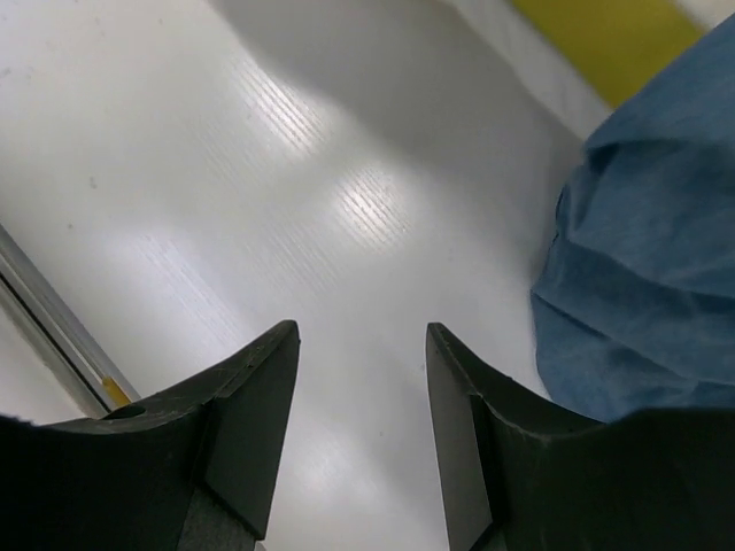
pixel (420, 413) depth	35.5 centimetres
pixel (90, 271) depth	36.9 centimetres
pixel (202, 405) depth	7.7 centimetres
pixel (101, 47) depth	36.4 centimetres
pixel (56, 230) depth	37.0 centimetres
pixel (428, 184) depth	35.0 centimetres
